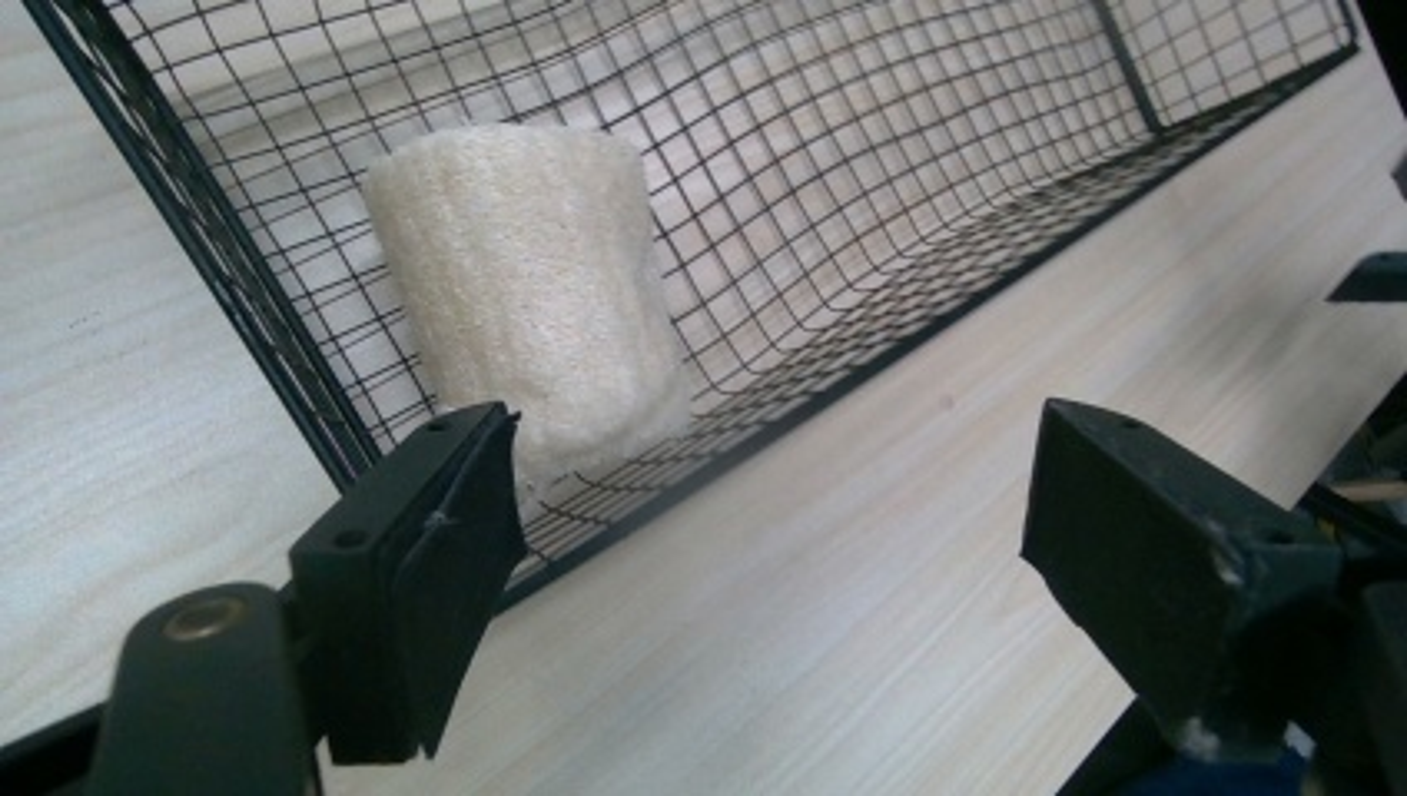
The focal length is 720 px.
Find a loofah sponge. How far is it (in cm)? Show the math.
Pixel: (509, 207)
Opposite edges: (485, 127), (593, 465)
Size in the image = sqrt((593 - 485)**2 + (465 - 127)**2) = 355 px
Physical size ~ 7.5 cm
Depth = focal length * physical size / size in the image = 720 * 7.5 / 355 = 15.2 cm
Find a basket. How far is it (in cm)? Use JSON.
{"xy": [890, 140], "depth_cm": 26.9}
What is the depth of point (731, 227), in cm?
24.0
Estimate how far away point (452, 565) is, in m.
0.077
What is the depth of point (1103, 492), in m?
0.082
